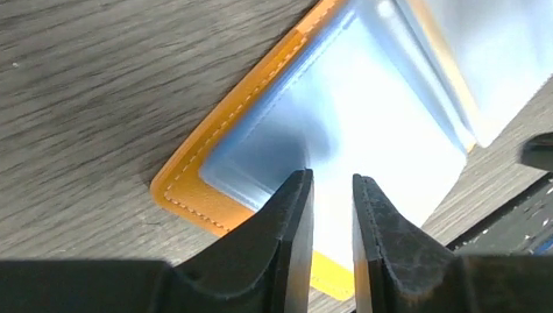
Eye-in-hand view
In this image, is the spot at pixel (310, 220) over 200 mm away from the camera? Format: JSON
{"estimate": false}
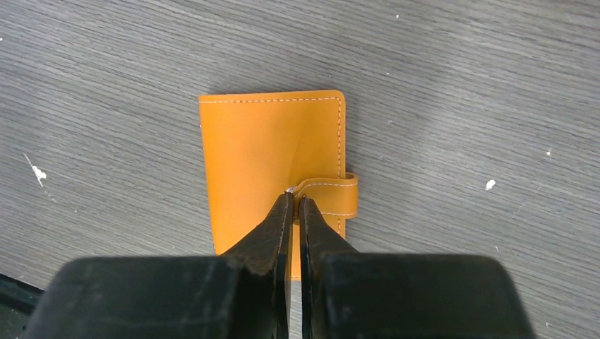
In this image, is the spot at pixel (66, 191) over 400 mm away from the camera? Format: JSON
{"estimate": false}
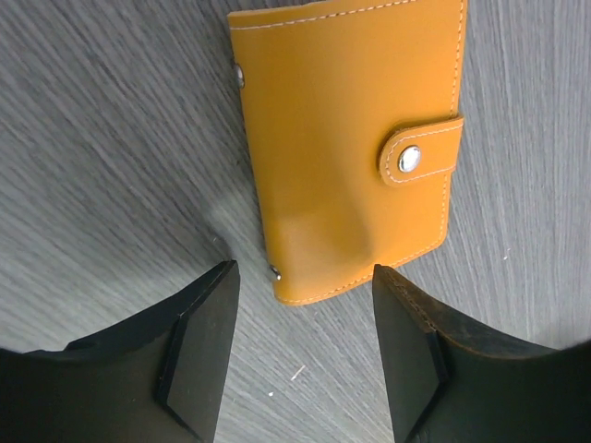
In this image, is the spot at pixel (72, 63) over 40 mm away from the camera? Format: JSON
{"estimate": true}
